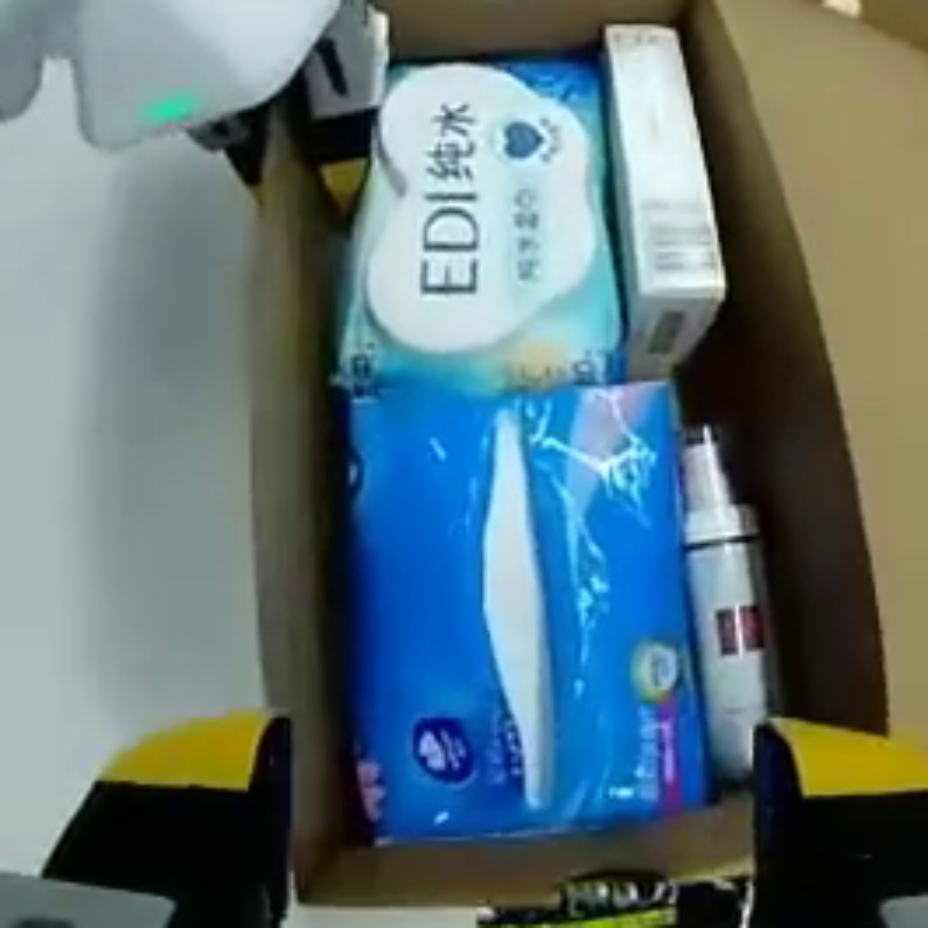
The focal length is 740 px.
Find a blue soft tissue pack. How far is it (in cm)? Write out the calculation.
Location: (520, 537)
Edge pixels: (354, 621), (686, 593)
Span in the image = √((686 − 354)² + (621 − 593)²) = 333 px
True span ≈ 9.6 cm
Distance from the camera = focal length × true span ÷ span in the image = 740 × 9.6 ÷ 333 = 21.3 cm
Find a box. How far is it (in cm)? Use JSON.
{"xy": [660, 180], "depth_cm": 23.1}
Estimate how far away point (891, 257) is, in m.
0.213
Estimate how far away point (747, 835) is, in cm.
16.0
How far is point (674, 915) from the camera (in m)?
0.215
